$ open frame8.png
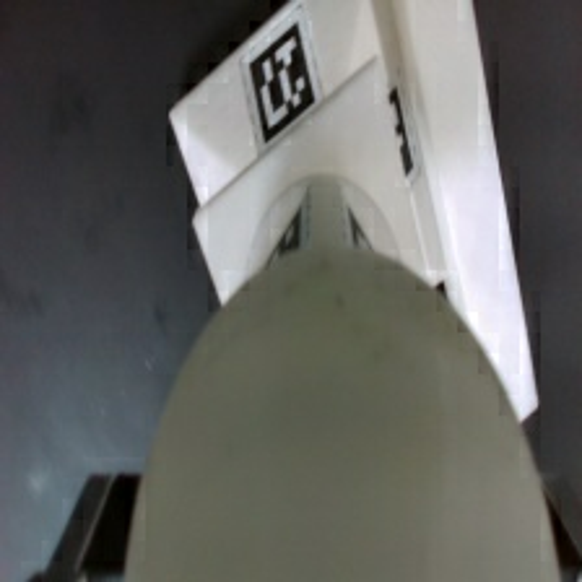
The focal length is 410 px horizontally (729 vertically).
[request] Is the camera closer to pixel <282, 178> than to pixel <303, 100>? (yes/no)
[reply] yes
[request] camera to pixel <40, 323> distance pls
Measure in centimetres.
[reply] 19
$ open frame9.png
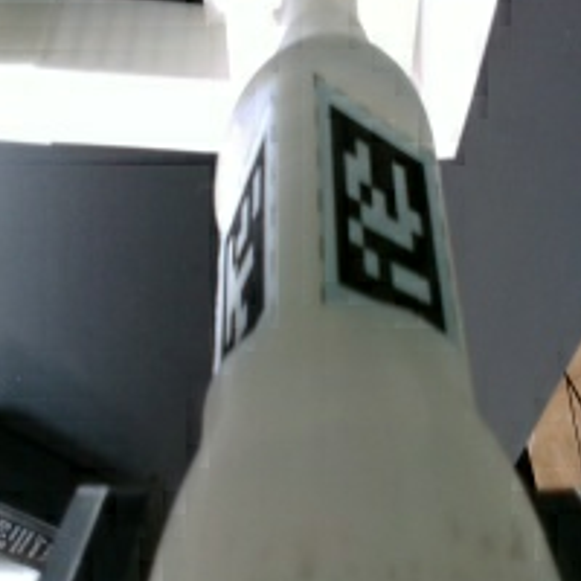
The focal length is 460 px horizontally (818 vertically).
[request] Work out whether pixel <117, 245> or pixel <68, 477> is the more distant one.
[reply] pixel <68, 477>
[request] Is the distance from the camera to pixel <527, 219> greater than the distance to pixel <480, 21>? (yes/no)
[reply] yes
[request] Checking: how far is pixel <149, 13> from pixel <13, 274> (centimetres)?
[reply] 14
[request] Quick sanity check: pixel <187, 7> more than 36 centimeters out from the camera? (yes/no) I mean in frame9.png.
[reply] no
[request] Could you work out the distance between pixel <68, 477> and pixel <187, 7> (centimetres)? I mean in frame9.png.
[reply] 25
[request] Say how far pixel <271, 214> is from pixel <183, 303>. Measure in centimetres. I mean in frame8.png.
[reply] 9
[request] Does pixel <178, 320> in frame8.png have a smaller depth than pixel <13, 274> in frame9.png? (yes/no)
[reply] yes
